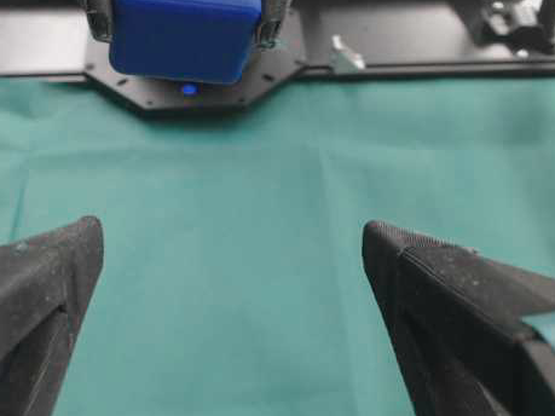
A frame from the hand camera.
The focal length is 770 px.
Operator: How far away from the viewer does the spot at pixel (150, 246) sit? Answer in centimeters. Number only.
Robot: 56.3
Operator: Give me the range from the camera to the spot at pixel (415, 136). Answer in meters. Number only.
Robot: 0.655
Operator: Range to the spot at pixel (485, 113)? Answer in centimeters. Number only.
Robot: 67.6
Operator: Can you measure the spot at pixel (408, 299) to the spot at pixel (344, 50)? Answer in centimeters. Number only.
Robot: 56.4
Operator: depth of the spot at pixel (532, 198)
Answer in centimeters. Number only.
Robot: 61.2
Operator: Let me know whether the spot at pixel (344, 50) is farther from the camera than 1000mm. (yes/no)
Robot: No.
